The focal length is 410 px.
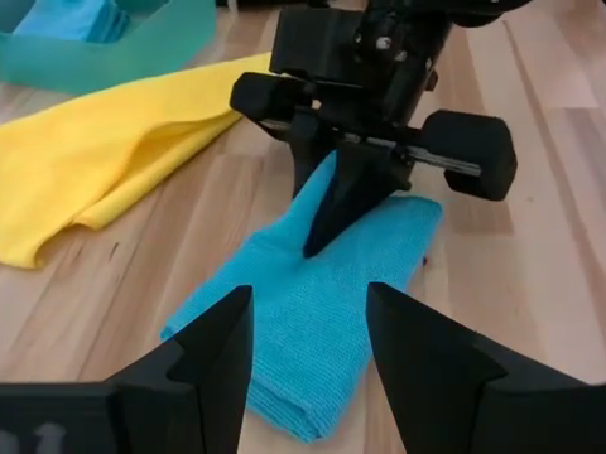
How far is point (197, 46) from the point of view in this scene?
0.463 meters

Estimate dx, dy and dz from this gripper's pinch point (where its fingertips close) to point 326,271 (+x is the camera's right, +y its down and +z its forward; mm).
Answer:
(13, 8, 147)

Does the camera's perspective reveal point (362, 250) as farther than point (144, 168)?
No

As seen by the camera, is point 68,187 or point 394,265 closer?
point 394,265

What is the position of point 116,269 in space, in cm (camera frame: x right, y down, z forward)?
(-13.1, 3.0, 27.5)

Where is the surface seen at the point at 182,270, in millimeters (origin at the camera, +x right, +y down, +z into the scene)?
(-82, 30, 272)

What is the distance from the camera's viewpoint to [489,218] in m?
0.285

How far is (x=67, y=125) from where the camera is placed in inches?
14.19

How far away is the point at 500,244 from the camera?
0.271m

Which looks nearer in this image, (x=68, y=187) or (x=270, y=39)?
(x=68, y=187)

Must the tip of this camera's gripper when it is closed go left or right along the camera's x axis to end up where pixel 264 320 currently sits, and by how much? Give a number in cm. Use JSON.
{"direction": "left", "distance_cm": 2.4}

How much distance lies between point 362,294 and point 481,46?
1.056ft

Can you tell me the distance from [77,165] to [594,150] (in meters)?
0.398

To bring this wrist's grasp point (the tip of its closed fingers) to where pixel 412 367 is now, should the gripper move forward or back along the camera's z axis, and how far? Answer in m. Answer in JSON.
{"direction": "back", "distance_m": 0.030}

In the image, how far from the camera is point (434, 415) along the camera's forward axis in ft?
0.236

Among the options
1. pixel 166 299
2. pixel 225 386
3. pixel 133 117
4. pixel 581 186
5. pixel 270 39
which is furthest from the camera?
pixel 270 39

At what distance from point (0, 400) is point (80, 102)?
1.331ft

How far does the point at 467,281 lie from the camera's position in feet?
0.835

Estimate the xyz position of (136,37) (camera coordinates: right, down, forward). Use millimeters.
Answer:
(-157, -179, 373)

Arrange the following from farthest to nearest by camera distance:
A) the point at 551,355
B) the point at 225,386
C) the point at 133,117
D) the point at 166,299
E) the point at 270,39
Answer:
the point at 270,39, the point at 133,117, the point at 166,299, the point at 551,355, the point at 225,386

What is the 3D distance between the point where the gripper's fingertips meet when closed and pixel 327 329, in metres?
0.127

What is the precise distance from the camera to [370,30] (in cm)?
21.9

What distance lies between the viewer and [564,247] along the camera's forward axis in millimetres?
266

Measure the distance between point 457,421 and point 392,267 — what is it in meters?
0.192

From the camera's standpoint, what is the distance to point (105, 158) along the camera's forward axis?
1.042 ft

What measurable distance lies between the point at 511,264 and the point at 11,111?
0.490 metres

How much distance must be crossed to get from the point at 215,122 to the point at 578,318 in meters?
0.295
